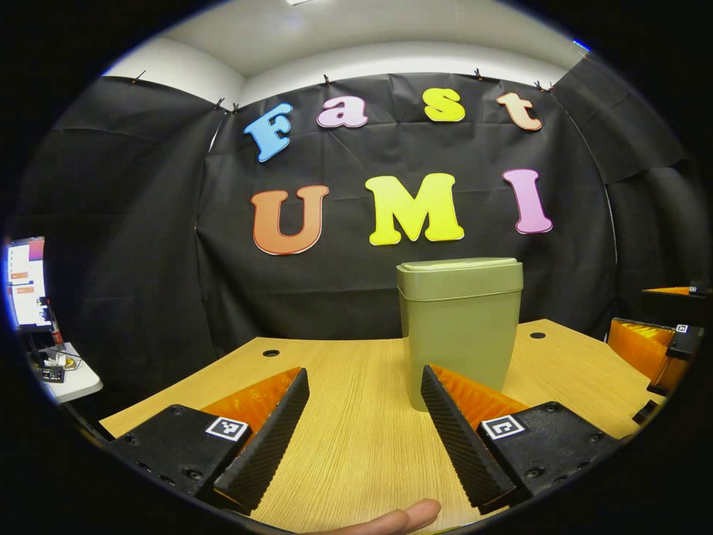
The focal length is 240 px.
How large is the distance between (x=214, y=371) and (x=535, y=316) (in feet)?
3.450

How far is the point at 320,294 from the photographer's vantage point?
0.795 metres

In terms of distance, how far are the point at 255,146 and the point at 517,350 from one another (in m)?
1.254

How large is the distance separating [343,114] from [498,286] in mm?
986

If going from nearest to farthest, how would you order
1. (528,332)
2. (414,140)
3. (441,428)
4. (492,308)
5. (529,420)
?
(529,420)
(441,428)
(492,308)
(528,332)
(414,140)

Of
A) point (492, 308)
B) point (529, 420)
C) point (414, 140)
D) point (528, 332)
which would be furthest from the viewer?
point (414, 140)

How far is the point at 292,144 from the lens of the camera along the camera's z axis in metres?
0.833

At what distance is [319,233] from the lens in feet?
2.652

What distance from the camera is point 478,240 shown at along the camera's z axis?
2.428 feet

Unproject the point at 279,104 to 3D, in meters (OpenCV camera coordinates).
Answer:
(-0.384, -0.898, 0.846)

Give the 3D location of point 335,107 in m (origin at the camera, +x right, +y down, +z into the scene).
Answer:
(-0.105, -0.814, 0.833)

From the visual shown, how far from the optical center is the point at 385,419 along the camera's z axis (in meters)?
0.309

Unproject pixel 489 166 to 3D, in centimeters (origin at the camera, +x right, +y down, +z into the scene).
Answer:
(50.2, -44.3, 72.8)

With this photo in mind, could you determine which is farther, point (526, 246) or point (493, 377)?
point (526, 246)

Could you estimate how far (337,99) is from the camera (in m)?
0.827

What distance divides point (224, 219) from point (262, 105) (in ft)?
2.333

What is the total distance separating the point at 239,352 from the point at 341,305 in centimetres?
38.1

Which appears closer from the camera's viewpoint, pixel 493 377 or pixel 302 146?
pixel 493 377

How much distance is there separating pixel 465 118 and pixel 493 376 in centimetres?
105.7

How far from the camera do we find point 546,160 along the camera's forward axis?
25.18 inches

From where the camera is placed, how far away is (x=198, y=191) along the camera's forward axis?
2.610 ft

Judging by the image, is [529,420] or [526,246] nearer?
[529,420]

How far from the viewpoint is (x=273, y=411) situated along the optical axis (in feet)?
0.286
